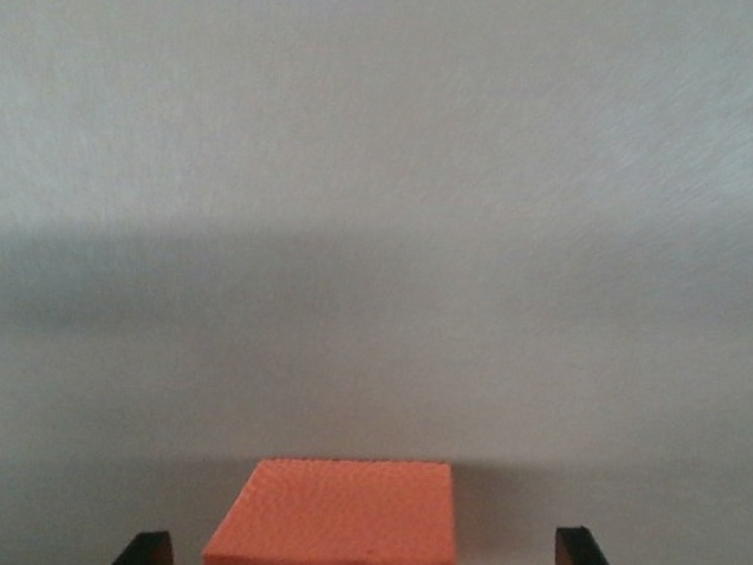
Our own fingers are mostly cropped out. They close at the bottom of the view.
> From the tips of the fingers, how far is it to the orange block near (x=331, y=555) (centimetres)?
2.9 cm away.
